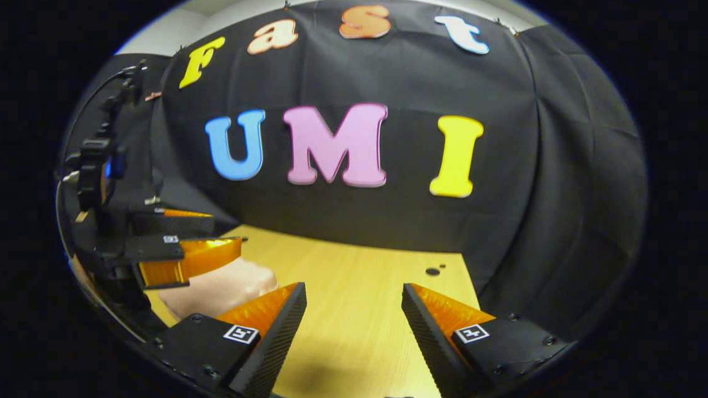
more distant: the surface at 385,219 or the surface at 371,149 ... The surface at 385,219.
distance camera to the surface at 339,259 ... 0.758 meters.
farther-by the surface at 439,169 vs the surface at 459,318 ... 0.552 meters.
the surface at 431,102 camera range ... 0.554 meters.
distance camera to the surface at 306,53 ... 0.547 meters.
